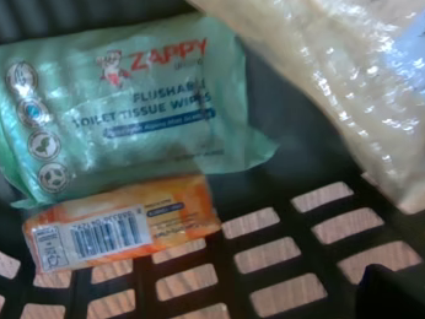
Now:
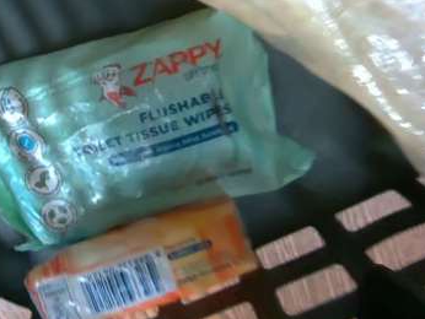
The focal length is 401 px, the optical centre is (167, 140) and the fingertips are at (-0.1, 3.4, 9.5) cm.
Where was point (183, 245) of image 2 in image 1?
[161, 205]
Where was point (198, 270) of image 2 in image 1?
[171, 227]
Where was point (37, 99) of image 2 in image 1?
[47, 74]
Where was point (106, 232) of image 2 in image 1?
[94, 194]
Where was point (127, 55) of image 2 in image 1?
[127, 44]
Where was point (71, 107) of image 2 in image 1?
[76, 83]
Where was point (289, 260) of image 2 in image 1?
[248, 232]
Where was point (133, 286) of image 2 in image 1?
[115, 236]
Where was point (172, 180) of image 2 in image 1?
[155, 155]
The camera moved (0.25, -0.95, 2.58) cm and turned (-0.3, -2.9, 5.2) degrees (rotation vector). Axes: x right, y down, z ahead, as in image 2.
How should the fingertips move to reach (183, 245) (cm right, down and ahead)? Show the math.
Same point in image 1: (161, 205)
Lens distortion: small
With the camera's turn undone = (161, 205) rotated by (0.3, 2.9, -5.2) degrees = (187, 202)
Shift in y = 202 − 245 = -43 px
Pixels from centre = 202 − 140 = 62 px
Depth = (focal length × move down − pixels from centre × move ahead) / shift = (401 × (-0.95) − 62 × 2.58) / (-43) = (-380.95 − 159.96) / (-43) = -540.91 / (-43) = 12.6 cm
Right of the camera = (x − centre x) × depth / focal length = (183 − 167) × 12.6 / 401 = 0.5 cm
Down from the camera = (y − centre y) × depth / focal length = (245 − 140) × 12.6 / 401 = 3.3 cm
Offset = (right, down, depth) − fingertips = (0.5, 3.3, 12.6) − (-0.1, 3.4, 9.5) = (0.6, -0.1, 3.1) cm
If I closed now, would that point be between the fingertips? no
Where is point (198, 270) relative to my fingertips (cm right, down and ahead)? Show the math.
Same point in image 1: (171, 227)
Lens distortion: small
With the camera's turn undone = (171, 227) rotated by (0.3, 2.9, -5.2) degrees = (199, 223)
Shift in y = 223 − 270 = -47 px
Pixels from centre = 223 − 140 = 83 px
Depth = (focal length × move down − pixels from centre × move ahead) / shift = (401 × (-0.95) − 83 × 2.58) / (-47) = (-380.95 − 214.14) / (-47) = -595.09 / (-47) = 12.7 cm
Right of the camera = (x − centre x) × depth / focal length = (198 − 167) × 12.7 / 401 = 1.0 cm
Down from the camera = (y − centre y) × depth / focal length = (270 − 140) × 12.7 / 401 = 4.1 cm
Offset = (right, down, depth) − fingertips = (1.0, 4.1, 12.7) − (-0.1, 3.4, 9.5) = (1.1, 0.7, 3.2) cm
If I closed now, would that point be between the fingertips? no
